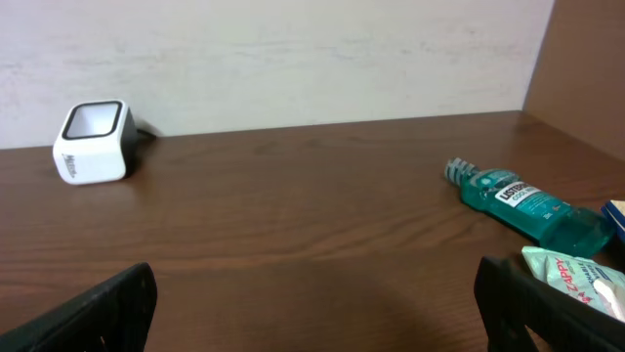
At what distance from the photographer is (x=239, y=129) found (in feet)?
2.00

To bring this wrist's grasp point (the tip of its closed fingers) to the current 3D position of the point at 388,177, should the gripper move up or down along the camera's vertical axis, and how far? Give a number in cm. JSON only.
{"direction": "up", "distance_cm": 3.1}

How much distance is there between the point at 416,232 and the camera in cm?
35.7

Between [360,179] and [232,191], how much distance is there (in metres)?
0.18

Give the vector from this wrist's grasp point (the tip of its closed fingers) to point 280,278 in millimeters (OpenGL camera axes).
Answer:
(-28, -65, -211)

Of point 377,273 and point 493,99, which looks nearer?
point 377,273

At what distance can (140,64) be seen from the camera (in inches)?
20.68

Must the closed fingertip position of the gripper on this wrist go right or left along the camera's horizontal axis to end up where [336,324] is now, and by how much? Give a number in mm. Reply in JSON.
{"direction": "right", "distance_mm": 22}

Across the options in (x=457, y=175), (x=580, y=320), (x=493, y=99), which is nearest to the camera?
(x=580, y=320)

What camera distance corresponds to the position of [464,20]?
0.56 m

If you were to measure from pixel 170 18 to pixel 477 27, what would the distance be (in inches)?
20.84

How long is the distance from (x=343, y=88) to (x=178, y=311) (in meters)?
0.46

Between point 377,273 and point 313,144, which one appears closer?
point 377,273

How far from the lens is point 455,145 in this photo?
1.764 ft

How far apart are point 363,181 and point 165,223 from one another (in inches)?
10.39

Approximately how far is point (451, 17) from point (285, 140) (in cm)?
36.5

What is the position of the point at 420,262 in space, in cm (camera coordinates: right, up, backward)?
(11.2, -8.9, -31.9)

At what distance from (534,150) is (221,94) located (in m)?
0.54

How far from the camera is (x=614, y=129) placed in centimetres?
48.8

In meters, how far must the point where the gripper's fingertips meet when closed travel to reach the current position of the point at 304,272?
0.23

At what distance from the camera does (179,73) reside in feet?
1.78

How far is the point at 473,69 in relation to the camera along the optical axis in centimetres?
61.3

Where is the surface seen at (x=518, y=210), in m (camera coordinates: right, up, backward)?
(0.226, -0.039, -0.341)

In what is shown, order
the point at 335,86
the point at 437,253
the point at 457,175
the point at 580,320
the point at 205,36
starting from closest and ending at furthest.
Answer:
the point at 580,320 → the point at 437,253 → the point at 457,175 → the point at 205,36 → the point at 335,86

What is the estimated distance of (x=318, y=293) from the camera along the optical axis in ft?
0.95

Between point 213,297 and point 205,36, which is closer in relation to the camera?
point 213,297

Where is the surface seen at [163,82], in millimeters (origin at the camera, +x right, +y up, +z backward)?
(-253, 159, -546)
